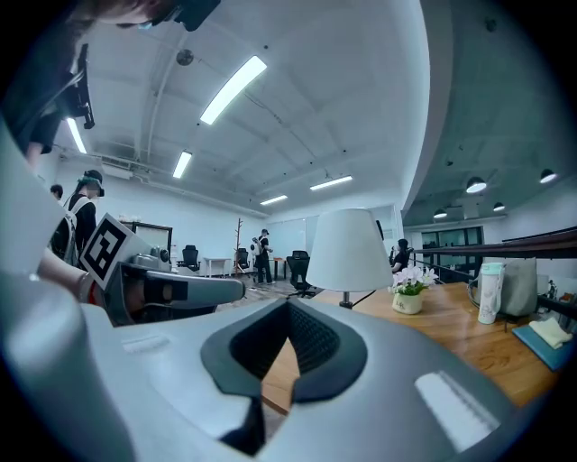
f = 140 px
1. Can you tell how far pixel [328, 230] is from the camera? (in m)
0.28
2. farther from camera: pixel [287, 132] than pixel [197, 170]?
nope
3. What's the z-distance of pixel [235, 177] from the camera? (in m)
4.37
4. Compute the norm of the vector from pixel [287, 132] to pixel [235, 177]. (in m)
2.55
